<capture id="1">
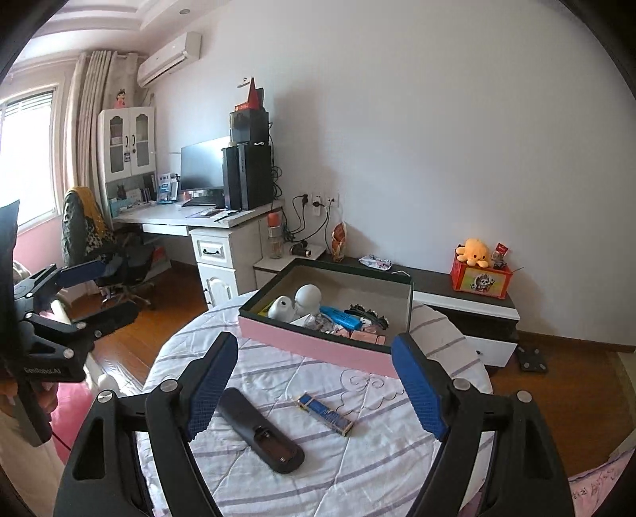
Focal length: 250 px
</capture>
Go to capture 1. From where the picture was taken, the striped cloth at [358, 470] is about 20 centimeters away.
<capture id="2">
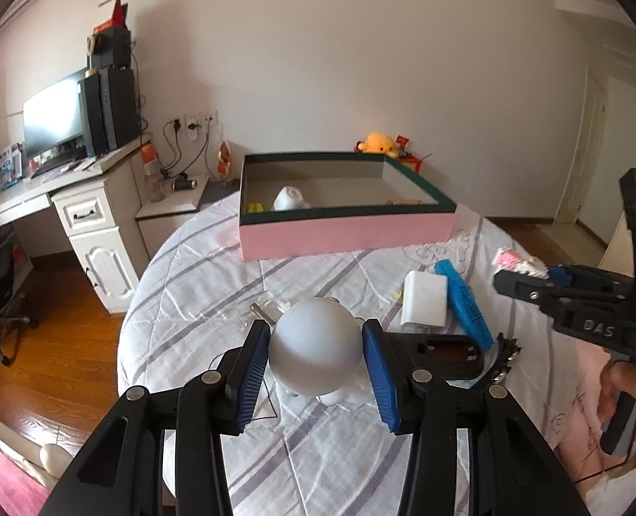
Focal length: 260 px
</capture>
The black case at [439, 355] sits 19 centimeters from the camera.
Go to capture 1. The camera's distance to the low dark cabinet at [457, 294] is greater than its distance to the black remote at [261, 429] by 85 centimeters.
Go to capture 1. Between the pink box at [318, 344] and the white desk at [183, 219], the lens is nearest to the pink box.
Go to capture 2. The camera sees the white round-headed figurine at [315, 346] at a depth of 10 centimeters.
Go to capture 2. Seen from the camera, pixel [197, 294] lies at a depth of 24 centimeters.
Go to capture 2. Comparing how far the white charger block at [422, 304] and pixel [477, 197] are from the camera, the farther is pixel [477, 197].
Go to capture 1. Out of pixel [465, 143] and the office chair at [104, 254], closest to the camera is pixel [465, 143].
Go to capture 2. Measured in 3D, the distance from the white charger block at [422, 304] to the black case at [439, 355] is 5 centimeters.
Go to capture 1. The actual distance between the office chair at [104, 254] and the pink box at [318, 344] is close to 186 centimeters.
